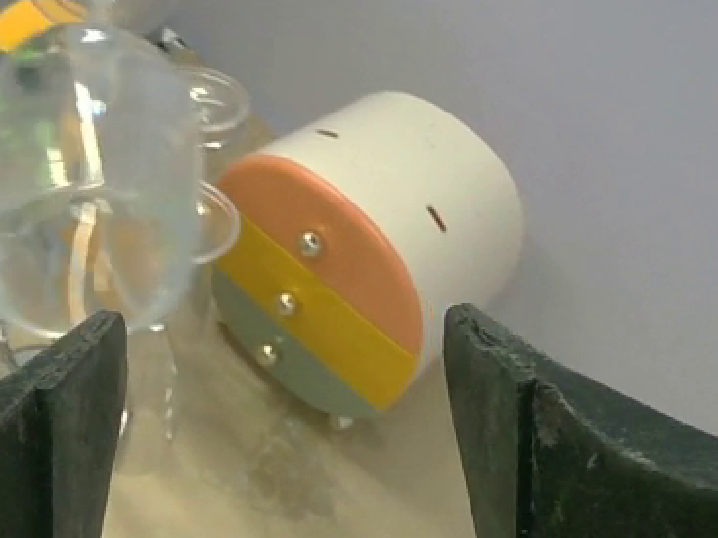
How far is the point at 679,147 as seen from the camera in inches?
25.30

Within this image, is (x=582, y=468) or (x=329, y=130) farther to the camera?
(x=329, y=130)

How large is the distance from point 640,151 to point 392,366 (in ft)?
0.926

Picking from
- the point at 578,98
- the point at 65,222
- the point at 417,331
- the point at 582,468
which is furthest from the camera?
the point at 578,98

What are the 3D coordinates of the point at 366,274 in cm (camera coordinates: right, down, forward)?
(0.5, 0.4, 57.3)

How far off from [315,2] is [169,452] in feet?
1.670

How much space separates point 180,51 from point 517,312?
1.889 feet

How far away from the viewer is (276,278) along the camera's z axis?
63.7cm

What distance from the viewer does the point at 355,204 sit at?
559mm

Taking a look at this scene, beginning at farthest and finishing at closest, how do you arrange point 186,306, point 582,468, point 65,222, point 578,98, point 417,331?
point 186,306, point 578,98, point 417,331, point 65,222, point 582,468

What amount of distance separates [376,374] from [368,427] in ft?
0.453

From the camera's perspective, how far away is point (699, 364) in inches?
28.01

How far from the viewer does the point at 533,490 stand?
0.328 ft

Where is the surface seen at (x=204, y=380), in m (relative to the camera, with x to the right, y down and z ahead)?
(-0.147, 0.105, 0.723)

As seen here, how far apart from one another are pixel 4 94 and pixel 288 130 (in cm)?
76.5

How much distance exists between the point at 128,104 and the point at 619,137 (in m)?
0.548

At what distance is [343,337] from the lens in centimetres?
62.1

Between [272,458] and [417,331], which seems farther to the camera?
[272,458]

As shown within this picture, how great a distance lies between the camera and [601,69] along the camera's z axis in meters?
0.661

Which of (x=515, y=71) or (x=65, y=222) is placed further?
(x=515, y=71)

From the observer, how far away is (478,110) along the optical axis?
763mm

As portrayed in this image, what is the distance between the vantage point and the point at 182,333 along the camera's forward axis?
2.455 ft

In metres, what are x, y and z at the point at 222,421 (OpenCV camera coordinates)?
(-0.126, 0.139, 0.701)
